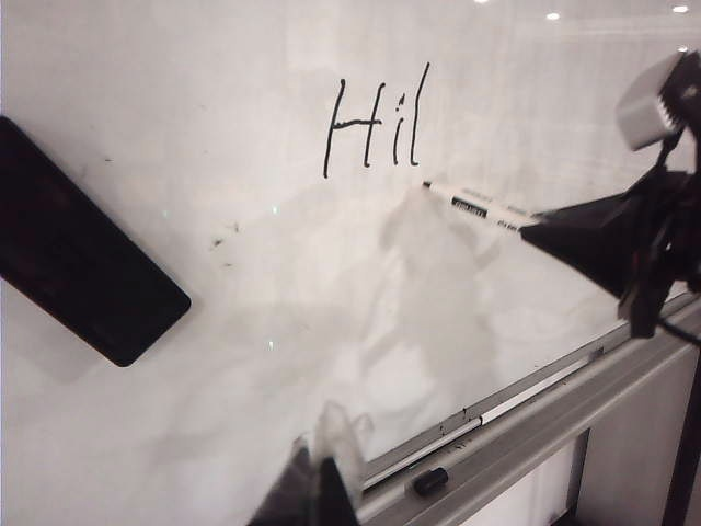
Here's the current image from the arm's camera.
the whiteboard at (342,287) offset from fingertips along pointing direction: 248 mm
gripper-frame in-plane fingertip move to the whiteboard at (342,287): left 6 mm and down 114 mm
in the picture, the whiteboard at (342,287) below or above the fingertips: above
